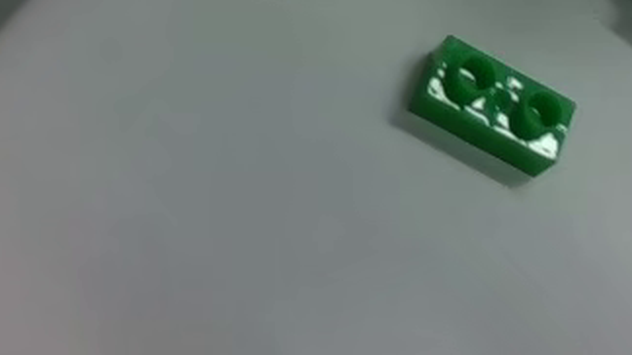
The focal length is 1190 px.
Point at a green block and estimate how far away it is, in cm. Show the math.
Pixel: (471, 96)
Edge pixels: (426, 70), (563, 145)
Span in pixels = √((563 - 426)² + (145 - 70)²) = 156 px
Physical span ≈ 3.2 cm
Depth = focal length × physical span / span in pixels = 1190 × 3.2 / 156 = 24.4 cm
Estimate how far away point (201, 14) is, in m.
0.241
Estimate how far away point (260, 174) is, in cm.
23.3
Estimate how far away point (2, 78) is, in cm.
22.4
